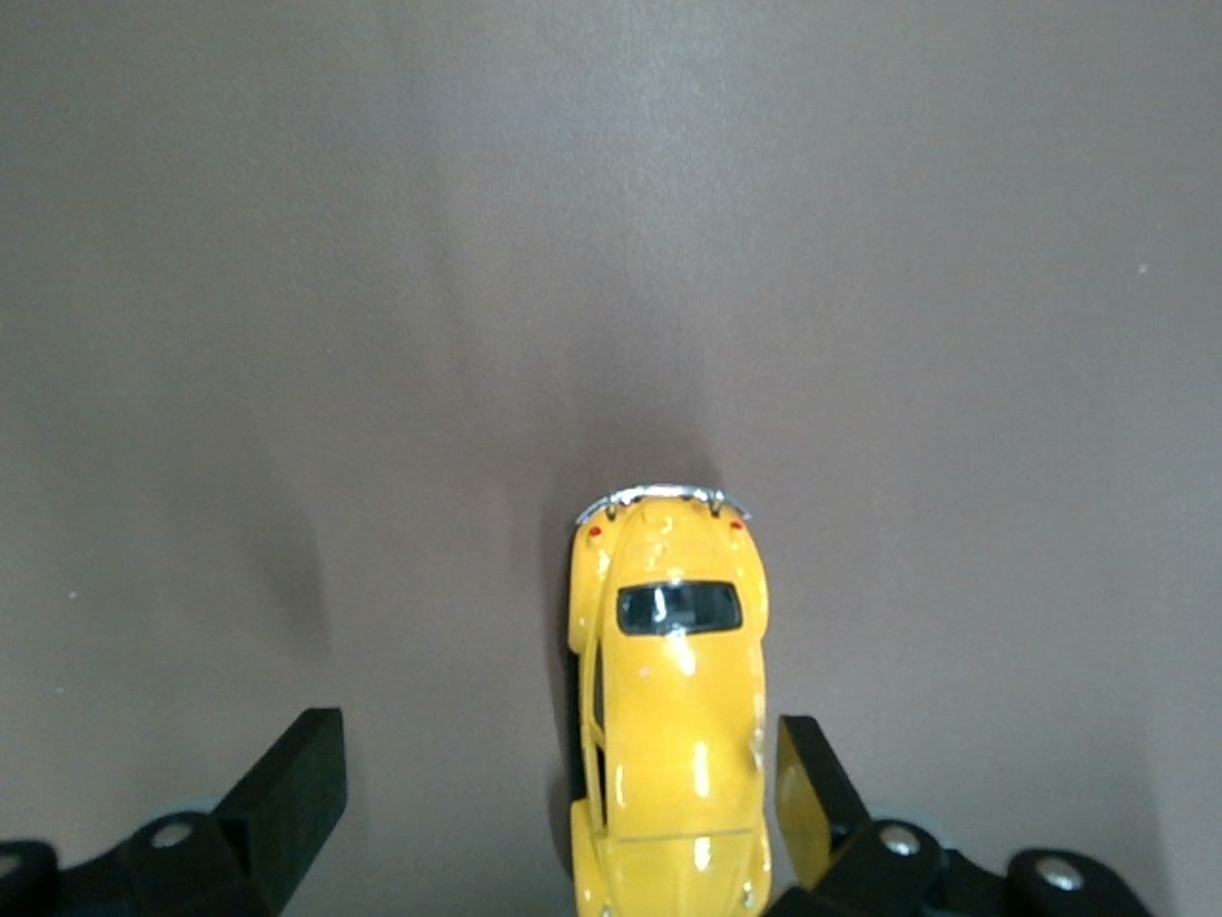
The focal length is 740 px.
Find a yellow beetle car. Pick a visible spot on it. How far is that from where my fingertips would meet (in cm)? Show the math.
Where the fingertips would meet: at (566, 730), depth ~ 16.4 cm
Yellow beetle car: at (669, 591), depth ~ 15.9 cm
Ahead = object depth - fingertip depth = 15.9 - 16.4 = -0.5 cm
Right of the fingertips ~ 2.2 cm
Down from the fingertips ~ -3.2 cm
Total distance = sqrt(ahead**2 + right**2 + down**2) = sqrt((-0.5)**2 + 2.2**2 + (-3.2)**2) = 3.9 cm
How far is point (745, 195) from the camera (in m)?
0.18
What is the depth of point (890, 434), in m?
0.19
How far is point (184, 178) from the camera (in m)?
0.17
